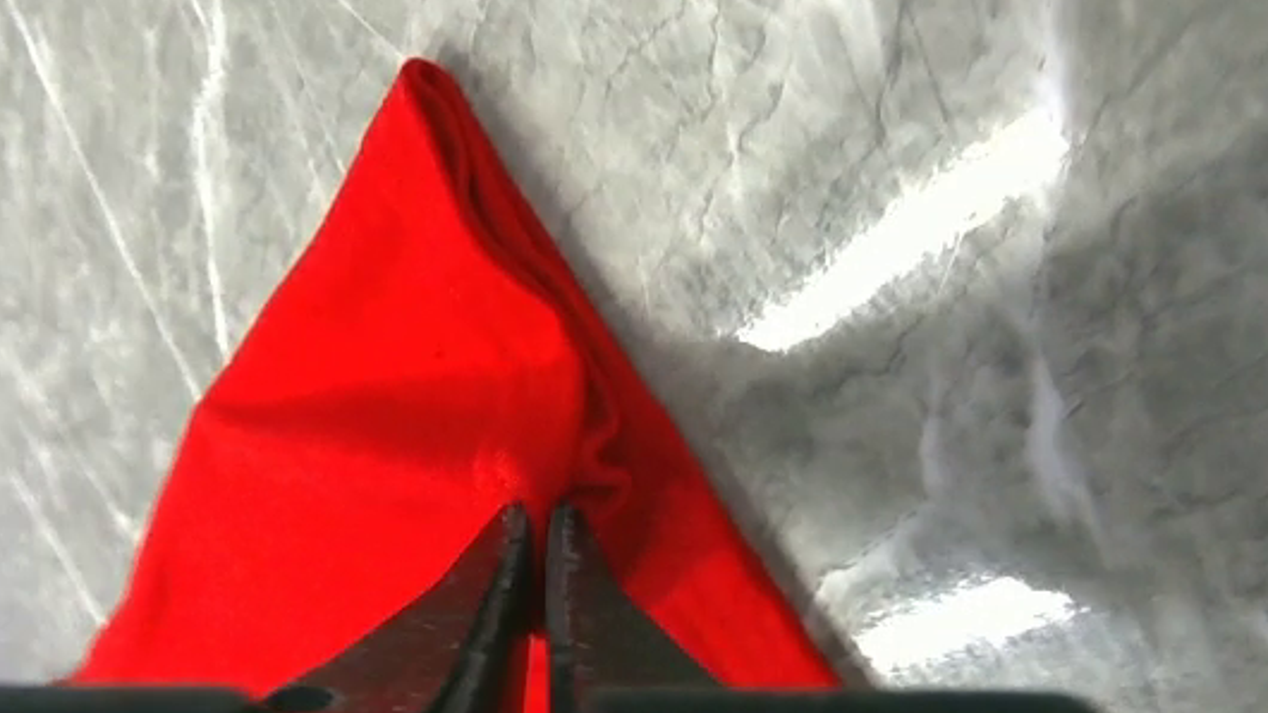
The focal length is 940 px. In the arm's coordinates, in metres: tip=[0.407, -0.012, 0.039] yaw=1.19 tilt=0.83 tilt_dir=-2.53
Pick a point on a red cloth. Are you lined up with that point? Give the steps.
Red cloth: pixel (429, 376)
Going straight down, the gripper lands at: (593, 500)
Error right in the image ≈ -0.046 m
Error up in the image ≈ 0.007 m
Image right, in the arm's axes = (cos(yaw), sin(yaw)) = (cos(1.19), sin(1.19)) = (0.372, 0.928)
Image up, in the arm's axes = (-sin(yaw), cos(yaw)) = (-0.928, 0.372)
Move = error right * image right + error up * image up = -0.046 * (0.372, 0.928) + 0.007 * (-0.928, 0.372) = (-0.024, -0.040) m
Target = tip + move = (0.407, -0.012) + (-0.024, -0.040) = (0.383, -0.052) m
Distance to move = sqrt((-0.024)^2 + (-0.040)^2) = 0.047 m
Lined up (within 0.02 m)? 0.047 >= 0.02, so no
